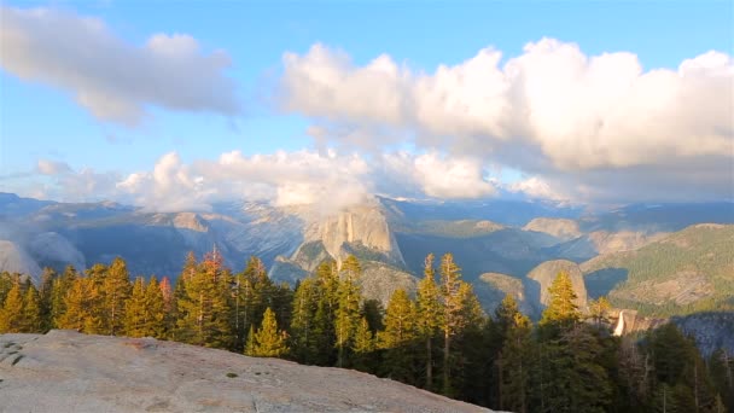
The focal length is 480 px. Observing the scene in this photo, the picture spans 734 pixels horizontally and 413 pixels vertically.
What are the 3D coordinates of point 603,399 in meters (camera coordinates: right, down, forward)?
(26.25, 21.42, 53.94)

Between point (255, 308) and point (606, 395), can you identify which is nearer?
point (606, 395)

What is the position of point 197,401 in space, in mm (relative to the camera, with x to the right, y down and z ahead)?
(-9246, 10628, 26438)

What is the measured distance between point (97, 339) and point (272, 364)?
14.1 m

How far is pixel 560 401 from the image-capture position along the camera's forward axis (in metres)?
50.8

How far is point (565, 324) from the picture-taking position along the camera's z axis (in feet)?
185

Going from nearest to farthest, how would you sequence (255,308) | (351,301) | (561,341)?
1. (561,341)
2. (351,301)
3. (255,308)

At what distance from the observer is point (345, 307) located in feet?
206

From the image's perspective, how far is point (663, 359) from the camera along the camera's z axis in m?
69.9

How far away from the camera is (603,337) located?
2409 inches

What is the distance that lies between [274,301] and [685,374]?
58.9m

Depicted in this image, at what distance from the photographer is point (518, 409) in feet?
186

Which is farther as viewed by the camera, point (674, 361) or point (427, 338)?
point (674, 361)

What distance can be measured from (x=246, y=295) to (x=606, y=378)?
4890 cm

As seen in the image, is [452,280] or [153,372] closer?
[153,372]

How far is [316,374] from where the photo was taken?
36438 millimetres

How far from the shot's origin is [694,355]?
68.7 m

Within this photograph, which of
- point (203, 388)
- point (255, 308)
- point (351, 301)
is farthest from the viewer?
point (255, 308)

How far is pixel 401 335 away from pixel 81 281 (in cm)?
4304

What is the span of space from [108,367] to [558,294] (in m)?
47.5

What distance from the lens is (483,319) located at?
77500mm

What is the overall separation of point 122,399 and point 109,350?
1048cm

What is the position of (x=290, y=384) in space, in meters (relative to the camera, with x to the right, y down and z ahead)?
(-5.08, 11.81, 32.16)
